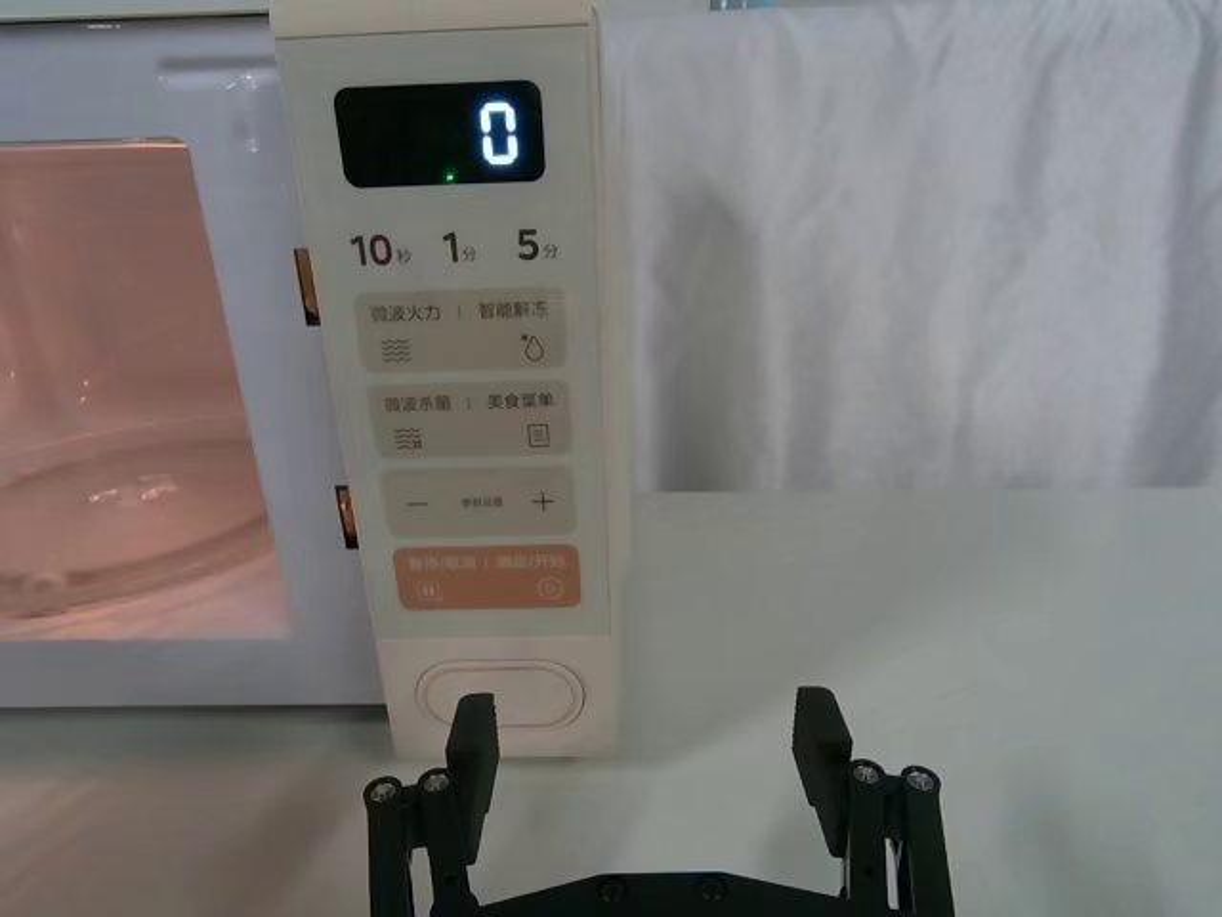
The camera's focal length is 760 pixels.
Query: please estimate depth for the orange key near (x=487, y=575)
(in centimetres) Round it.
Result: 24 centimetres
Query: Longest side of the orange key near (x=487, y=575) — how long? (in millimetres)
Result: 58 millimetres
